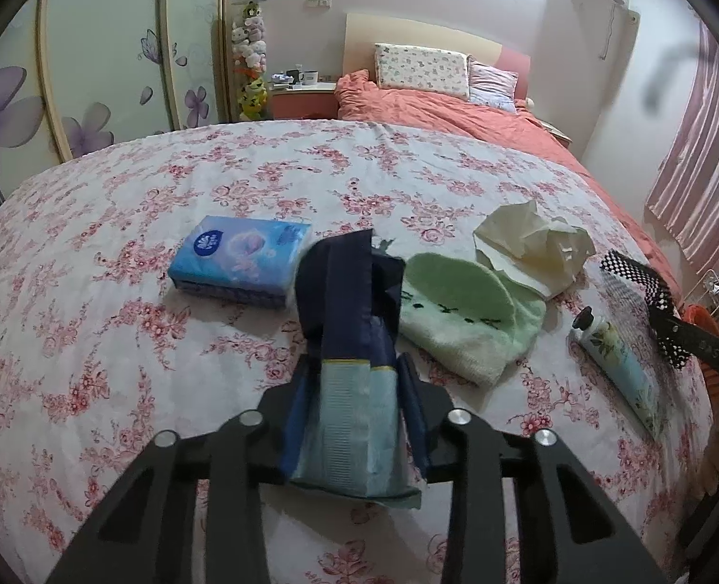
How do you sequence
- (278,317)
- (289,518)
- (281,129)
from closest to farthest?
(289,518) < (278,317) < (281,129)

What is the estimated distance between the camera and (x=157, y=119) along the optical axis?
977 millimetres

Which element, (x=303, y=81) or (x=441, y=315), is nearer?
(x=441, y=315)

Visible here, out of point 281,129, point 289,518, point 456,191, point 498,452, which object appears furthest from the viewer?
point 281,129

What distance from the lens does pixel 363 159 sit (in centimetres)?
26.8

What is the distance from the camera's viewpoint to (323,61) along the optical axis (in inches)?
63.03

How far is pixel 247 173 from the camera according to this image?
23.6 cm

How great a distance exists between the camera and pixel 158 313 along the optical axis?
0.138 metres

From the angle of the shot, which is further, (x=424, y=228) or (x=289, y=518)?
(x=424, y=228)

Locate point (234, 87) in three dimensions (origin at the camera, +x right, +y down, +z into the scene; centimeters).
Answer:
(-89.0, -147.9, 159.3)

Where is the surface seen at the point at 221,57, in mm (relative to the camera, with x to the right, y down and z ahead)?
(-942, -1623, 1375)

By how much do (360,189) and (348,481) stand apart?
0.682 ft

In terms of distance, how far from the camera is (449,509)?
93mm

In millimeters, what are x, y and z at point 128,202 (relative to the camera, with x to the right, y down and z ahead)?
(-219, -85, 205)

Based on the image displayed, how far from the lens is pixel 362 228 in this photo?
197 mm

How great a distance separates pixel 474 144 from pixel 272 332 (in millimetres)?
362

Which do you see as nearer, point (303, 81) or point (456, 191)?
point (456, 191)

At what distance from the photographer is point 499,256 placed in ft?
0.619

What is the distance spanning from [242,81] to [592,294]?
2247 millimetres

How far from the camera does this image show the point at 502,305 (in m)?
0.134

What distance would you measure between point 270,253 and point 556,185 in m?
0.373

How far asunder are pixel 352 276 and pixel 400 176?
173 mm
